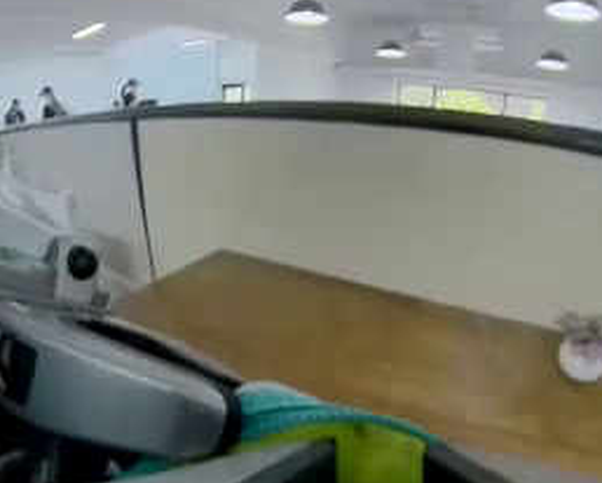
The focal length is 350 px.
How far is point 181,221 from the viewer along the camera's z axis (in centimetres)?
79.7

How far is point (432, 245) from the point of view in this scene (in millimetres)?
496

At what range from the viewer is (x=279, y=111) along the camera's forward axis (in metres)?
0.591

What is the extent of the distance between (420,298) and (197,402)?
0.483 m

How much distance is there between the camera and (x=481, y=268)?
1.518 feet

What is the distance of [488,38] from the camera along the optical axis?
3.860m

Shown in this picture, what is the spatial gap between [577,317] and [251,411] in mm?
408

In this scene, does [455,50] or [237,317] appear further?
[455,50]

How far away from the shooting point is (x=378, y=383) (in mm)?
363

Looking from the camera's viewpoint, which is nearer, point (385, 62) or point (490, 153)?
point (490, 153)

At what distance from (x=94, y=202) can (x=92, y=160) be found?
123mm

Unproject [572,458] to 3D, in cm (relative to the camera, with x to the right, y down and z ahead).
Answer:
(24.5, 20.4, 23.0)

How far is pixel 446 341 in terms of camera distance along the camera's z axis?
0.422 m

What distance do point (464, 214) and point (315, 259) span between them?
271mm

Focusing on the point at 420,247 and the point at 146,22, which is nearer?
the point at 420,247

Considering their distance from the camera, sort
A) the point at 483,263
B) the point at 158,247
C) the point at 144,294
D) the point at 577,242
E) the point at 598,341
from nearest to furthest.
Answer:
the point at 598,341 → the point at 577,242 → the point at 483,263 → the point at 144,294 → the point at 158,247

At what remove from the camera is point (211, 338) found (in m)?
0.456

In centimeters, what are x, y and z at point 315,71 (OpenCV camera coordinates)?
(14.9, -261.1, 521.3)

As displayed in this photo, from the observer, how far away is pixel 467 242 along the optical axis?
466mm

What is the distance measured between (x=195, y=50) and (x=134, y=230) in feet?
16.445

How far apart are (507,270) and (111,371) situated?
0.490 metres

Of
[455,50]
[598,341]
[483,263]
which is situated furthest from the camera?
[455,50]

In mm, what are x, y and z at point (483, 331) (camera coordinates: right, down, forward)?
(250, 125, 433)
